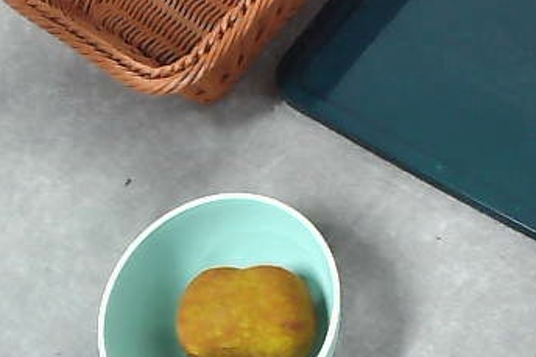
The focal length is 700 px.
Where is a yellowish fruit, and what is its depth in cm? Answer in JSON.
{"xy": [246, 320], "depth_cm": 33.4}
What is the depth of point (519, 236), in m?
0.366
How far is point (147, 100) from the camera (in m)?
0.468
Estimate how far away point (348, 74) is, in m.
0.432
